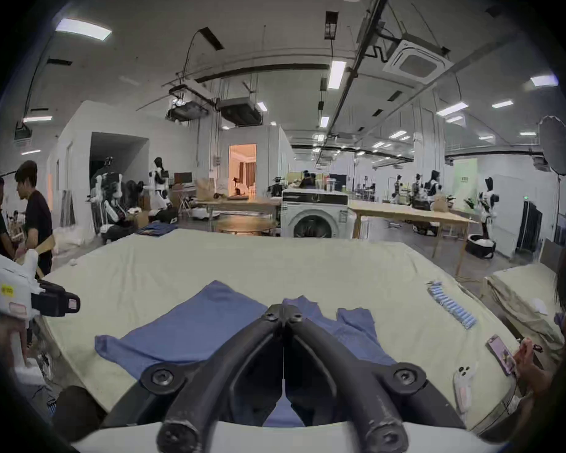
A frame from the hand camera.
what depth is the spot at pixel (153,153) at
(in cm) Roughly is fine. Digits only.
386

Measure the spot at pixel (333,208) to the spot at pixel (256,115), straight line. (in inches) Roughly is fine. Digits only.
218

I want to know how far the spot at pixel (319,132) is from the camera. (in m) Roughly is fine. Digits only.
7.80

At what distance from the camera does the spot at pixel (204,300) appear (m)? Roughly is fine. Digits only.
0.46

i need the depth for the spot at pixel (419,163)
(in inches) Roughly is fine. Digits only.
188

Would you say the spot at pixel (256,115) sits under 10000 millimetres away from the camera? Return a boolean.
True

